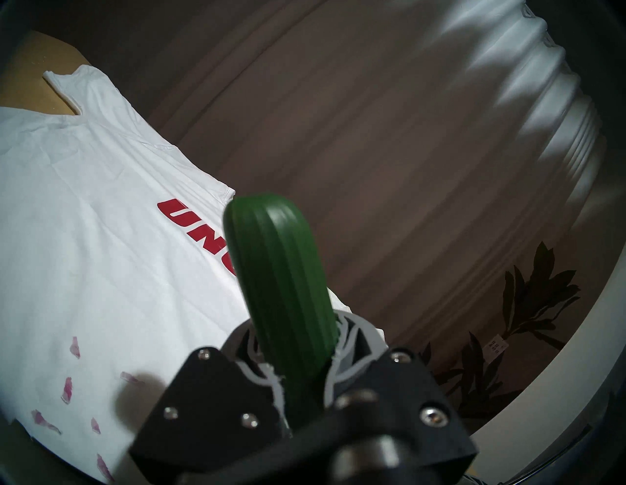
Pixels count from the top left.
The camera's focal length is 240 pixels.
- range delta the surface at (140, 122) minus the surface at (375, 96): -63.7 cm
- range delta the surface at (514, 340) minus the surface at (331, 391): 94.3 cm
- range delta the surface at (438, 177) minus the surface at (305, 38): 17.3 cm
